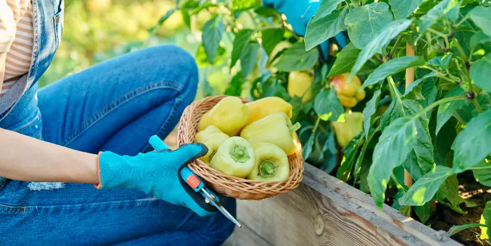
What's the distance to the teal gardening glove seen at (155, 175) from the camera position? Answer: 1.33 m
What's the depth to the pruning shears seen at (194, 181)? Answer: 1.31 m
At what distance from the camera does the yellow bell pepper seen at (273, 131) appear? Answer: 1.42 m
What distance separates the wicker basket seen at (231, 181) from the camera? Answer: 1.31 m
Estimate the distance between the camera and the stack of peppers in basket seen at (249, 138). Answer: 1.46 m
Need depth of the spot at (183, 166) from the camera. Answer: 1.33 m
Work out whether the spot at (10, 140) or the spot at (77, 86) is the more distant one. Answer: the spot at (77, 86)
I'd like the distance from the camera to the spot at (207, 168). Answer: 1.32 m
